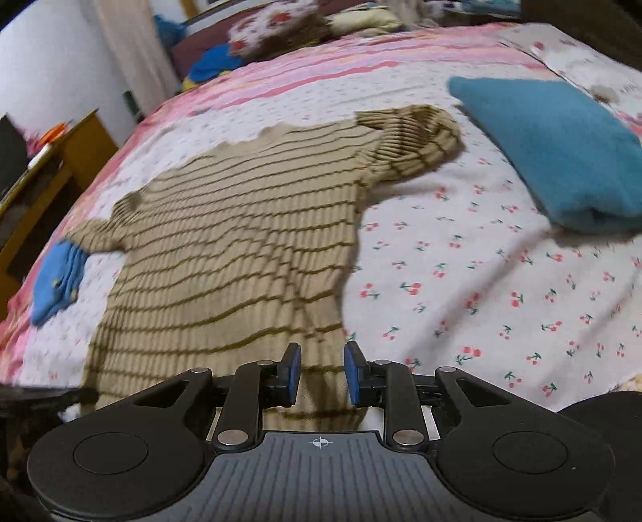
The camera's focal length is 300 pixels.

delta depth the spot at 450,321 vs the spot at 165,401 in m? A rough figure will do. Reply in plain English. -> Compared with the spot at 165,401, the spot at 450,321 is farther from the lens by 0.14 meters.
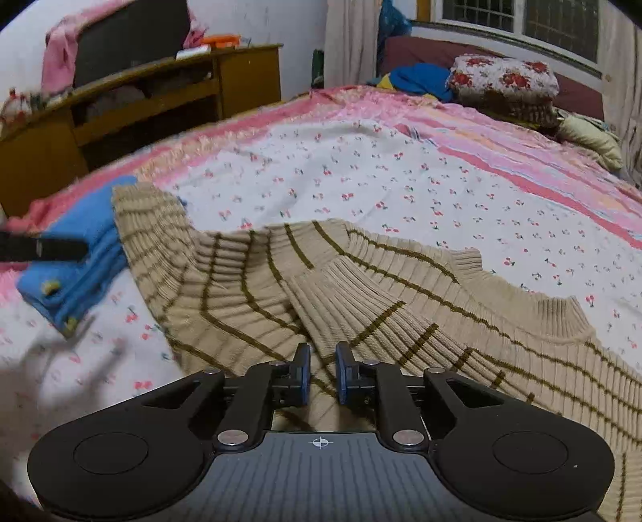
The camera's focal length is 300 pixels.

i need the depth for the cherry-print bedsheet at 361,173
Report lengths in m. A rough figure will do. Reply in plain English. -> The depth of the cherry-print bedsheet at 361,173 is 0.41 meters.
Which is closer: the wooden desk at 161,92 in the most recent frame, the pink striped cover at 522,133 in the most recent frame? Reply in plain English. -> The nearer to the camera, of the wooden desk at 161,92 in the most recent frame and the pink striped cover at 522,133 in the most recent frame, is the pink striped cover.
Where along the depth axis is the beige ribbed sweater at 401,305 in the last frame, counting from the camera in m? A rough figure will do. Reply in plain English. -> The depth of the beige ribbed sweater at 401,305 in the last frame is 0.19 meters.
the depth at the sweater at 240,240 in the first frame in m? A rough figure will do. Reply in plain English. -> The z-distance from the camera to the sweater at 240,240 in the first frame is 0.32 meters.
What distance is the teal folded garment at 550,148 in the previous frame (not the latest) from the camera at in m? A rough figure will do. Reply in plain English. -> Looking through the camera, the teal folded garment at 550,148 in the previous frame (not the latest) is about 0.21 meters away.
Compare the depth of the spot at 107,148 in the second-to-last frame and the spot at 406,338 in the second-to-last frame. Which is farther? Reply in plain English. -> Comparing the spot at 107,148 in the second-to-last frame with the spot at 406,338 in the second-to-last frame, the object at greater depth is the spot at 107,148 in the second-to-last frame.
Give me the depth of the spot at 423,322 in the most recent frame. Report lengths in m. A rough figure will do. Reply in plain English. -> The distance from the camera to the spot at 423,322 in the most recent frame is 0.19 meters.
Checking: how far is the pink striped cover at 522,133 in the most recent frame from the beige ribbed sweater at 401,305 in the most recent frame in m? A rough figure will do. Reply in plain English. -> As the crow flies, the pink striped cover at 522,133 in the most recent frame to the beige ribbed sweater at 401,305 in the most recent frame is 0.93 meters.
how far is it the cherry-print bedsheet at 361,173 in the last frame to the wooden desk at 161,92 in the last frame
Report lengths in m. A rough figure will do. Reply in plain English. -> Measured point to point, the cherry-print bedsheet at 361,173 in the last frame and the wooden desk at 161,92 in the last frame are 0.99 meters apart.
